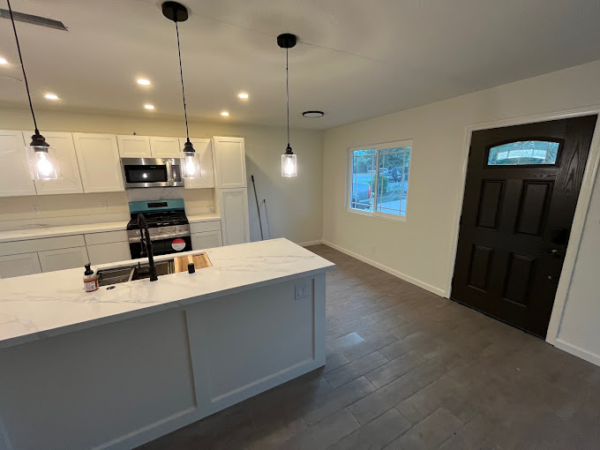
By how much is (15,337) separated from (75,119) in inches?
137

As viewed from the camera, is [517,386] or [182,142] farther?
[182,142]

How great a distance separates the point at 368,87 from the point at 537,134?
1608mm

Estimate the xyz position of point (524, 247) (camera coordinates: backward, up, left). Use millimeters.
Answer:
(-2414, -224, -2233)

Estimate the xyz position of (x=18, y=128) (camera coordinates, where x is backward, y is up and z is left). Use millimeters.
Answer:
(-3082, 1227, 3569)

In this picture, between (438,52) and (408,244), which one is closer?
(438,52)

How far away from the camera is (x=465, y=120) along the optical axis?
2.73 metres

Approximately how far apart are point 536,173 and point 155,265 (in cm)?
350

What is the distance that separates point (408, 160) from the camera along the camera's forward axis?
3.51 metres

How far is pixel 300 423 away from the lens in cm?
160

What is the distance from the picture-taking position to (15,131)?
2906 mm

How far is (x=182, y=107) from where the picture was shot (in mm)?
3123

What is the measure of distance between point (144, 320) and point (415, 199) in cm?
334

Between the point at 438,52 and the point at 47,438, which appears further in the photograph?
the point at 438,52

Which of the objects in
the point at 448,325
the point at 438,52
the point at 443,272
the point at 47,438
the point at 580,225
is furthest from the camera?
the point at 443,272

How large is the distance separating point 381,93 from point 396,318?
8.15 ft

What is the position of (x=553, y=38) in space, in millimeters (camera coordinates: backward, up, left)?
(-1537, 1182, -1607)

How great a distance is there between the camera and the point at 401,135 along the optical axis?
11.4 feet

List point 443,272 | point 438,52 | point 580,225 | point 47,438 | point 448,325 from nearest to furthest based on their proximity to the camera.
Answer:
point 47,438 → point 438,52 → point 580,225 → point 448,325 → point 443,272

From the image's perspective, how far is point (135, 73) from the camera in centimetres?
205

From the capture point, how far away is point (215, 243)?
12.9 feet

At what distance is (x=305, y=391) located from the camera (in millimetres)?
1836

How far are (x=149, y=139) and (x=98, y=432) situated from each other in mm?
3361
